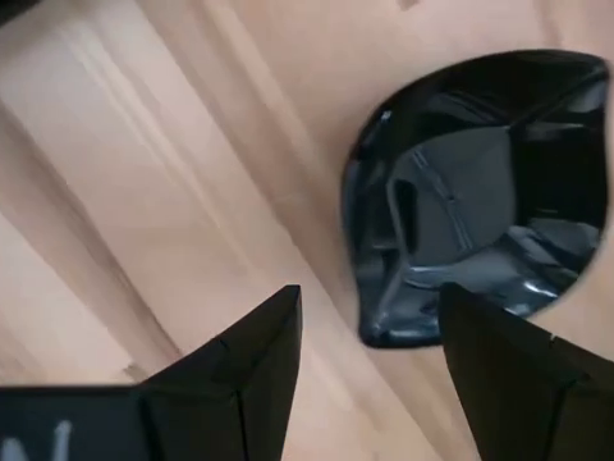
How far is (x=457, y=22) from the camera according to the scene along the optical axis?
127 millimetres

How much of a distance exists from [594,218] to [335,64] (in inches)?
3.57

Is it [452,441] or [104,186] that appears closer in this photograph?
[104,186]

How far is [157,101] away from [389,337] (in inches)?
3.82

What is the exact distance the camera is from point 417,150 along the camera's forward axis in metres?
0.112

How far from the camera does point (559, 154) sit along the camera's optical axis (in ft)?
0.371

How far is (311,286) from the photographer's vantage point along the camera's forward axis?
142 millimetres

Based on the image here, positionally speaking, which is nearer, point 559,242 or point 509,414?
point 509,414

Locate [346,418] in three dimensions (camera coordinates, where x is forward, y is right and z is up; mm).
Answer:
(156, 15, -72)

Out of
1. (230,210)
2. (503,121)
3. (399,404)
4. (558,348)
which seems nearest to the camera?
(558,348)

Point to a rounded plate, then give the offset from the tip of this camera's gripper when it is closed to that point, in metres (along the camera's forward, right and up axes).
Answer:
(486, 192), offset (0.005, 0.033, 0.031)

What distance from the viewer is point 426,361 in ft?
0.511

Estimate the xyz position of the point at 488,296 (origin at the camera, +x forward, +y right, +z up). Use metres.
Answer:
(0.119, 0.054, -0.020)

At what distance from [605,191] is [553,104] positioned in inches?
1.26

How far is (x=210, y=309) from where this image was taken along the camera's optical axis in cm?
14.0

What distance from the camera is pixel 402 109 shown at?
117 millimetres

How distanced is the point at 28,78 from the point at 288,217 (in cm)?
8.2

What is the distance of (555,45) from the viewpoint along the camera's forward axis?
131mm
